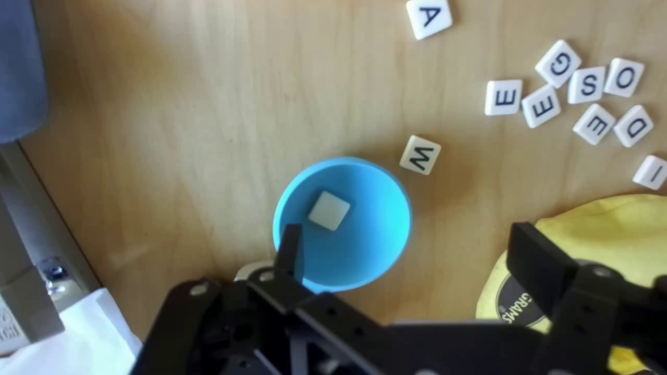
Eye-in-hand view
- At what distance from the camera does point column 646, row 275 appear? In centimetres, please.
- Somewhere near 21.2 centimetres.
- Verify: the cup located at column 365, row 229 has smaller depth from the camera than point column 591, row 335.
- no
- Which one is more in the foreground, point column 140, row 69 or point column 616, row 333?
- Point column 616, row 333, by the look of it.
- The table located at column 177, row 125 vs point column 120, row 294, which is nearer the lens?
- The table located at column 177, row 125 is closest.
